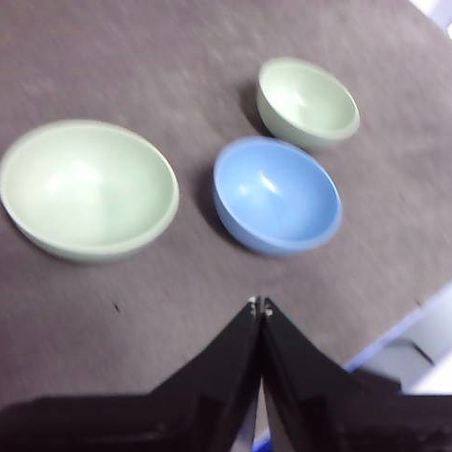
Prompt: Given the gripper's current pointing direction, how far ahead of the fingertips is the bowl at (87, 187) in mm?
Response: 281 mm

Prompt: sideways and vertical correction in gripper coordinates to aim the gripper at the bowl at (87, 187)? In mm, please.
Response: 165 mm to the left, 37 mm down

